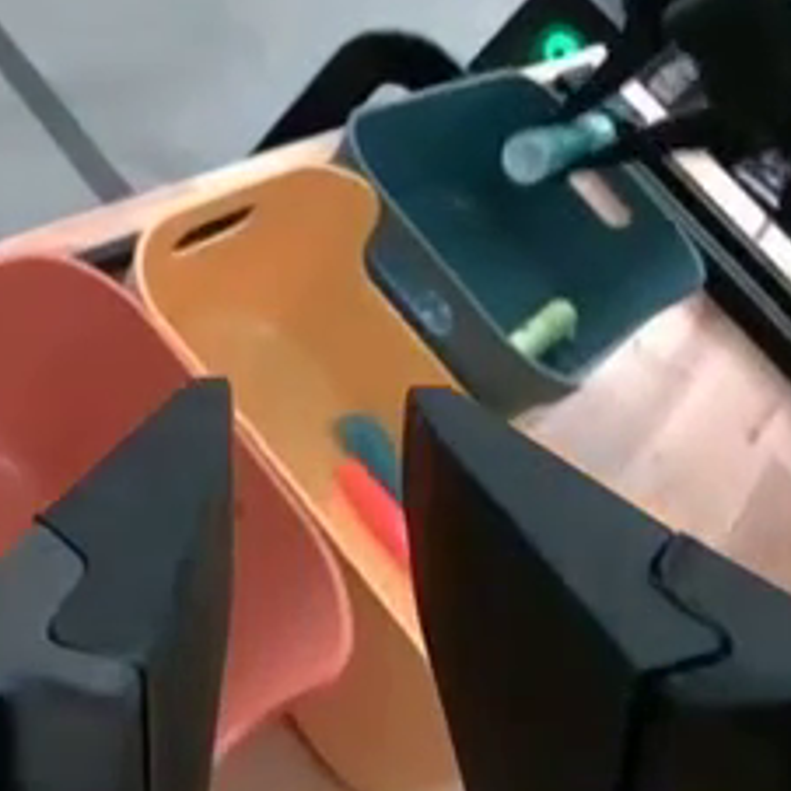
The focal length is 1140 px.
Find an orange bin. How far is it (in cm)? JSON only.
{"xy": [253, 285], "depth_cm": 45.8}
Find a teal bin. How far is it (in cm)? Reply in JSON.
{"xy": [488, 246], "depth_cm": 60.7}
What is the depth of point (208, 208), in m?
0.39
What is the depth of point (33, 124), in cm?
183.4
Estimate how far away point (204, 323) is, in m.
0.45
